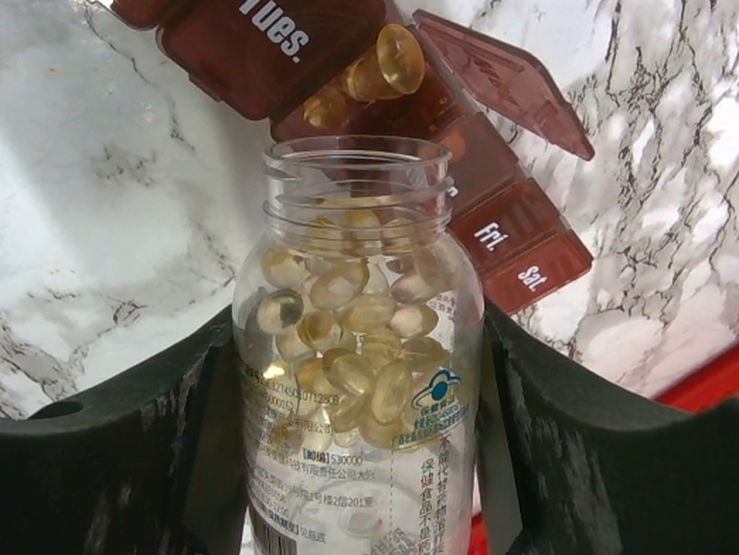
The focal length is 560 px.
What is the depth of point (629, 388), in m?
0.318
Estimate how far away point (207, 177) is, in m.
0.155
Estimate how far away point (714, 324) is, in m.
0.286
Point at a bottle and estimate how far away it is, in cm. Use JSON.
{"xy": [360, 302], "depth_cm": 9.6}
